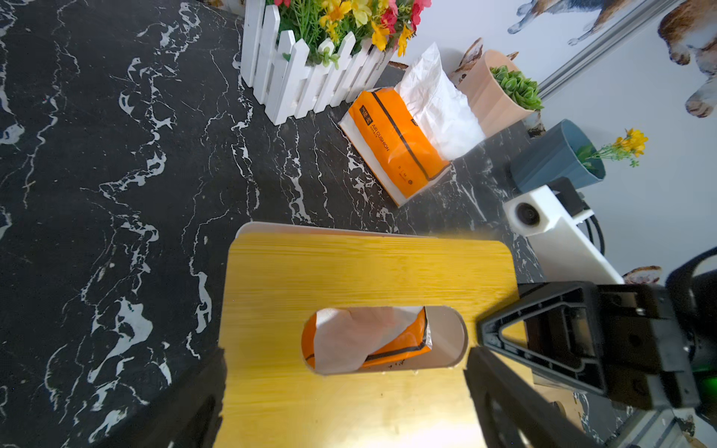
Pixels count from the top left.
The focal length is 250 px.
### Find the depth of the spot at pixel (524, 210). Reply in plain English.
It's 8.7 inches away.

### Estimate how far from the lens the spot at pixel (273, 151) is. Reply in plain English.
The camera is 13.0 inches from the spot at pixel (273, 151).

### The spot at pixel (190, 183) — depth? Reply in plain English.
Depth: 10.7 inches.

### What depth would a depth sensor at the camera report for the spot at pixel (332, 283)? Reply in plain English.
Maybe 6.5 inches.

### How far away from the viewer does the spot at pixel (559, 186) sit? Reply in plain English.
Estimated at 8.6 inches.

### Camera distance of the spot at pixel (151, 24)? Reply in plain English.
I'd estimate 12.6 inches.

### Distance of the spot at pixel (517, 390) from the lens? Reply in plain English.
2.8 inches from the camera.

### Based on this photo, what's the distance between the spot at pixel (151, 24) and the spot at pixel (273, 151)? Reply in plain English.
Estimated: 8.5 inches.

